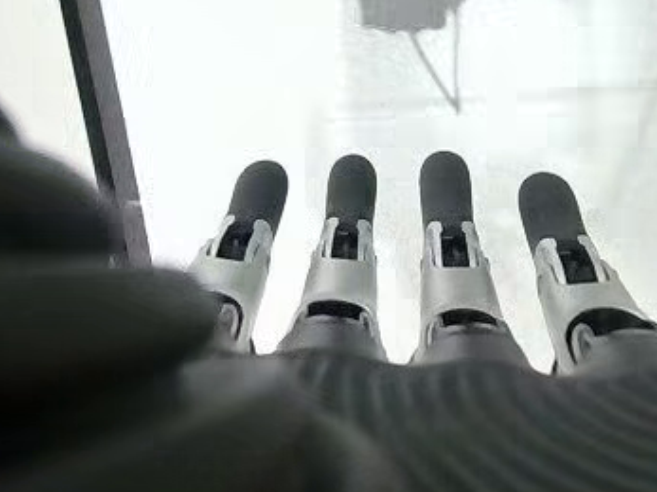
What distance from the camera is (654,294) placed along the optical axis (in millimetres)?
515

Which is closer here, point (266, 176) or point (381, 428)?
point (381, 428)

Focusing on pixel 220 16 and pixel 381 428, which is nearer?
pixel 381 428

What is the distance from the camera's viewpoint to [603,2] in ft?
1.45

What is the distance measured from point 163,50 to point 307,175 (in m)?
0.19

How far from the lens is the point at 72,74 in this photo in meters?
0.46

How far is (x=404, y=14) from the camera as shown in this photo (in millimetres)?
485

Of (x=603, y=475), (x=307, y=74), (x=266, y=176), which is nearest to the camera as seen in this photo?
(x=603, y=475)

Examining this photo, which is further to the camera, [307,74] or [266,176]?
[307,74]

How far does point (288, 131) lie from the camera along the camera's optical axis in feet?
1.80

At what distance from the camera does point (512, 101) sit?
48.9 cm

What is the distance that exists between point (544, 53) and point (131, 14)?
39.0 cm

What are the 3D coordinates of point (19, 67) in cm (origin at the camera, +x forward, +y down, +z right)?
(41.1, -13.3, -22.9)

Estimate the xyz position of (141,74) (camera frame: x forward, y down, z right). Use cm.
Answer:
(55.1, -17.1, -18.7)

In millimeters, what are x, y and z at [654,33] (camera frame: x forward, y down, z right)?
(440, -176, 271)

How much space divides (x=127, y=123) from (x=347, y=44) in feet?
0.73

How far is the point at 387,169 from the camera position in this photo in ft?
1.77

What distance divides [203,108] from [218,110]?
0.053ft

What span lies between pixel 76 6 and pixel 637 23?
0.47 metres

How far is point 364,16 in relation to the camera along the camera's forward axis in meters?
0.49

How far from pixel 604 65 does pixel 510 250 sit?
0.615ft

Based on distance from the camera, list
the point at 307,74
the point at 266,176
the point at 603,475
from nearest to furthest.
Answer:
the point at 603,475, the point at 266,176, the point at 307,74

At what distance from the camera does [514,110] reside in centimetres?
49.1
